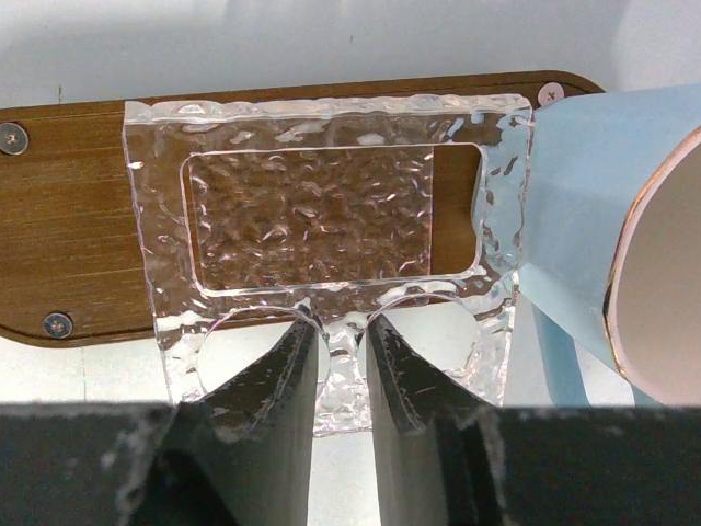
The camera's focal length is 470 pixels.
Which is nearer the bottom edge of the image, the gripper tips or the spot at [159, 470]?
the spot at [159, 470]
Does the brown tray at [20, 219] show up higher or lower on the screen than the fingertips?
higher
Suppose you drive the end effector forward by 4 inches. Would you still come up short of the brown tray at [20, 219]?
no
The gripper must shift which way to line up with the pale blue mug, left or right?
right
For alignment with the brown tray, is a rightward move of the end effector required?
no
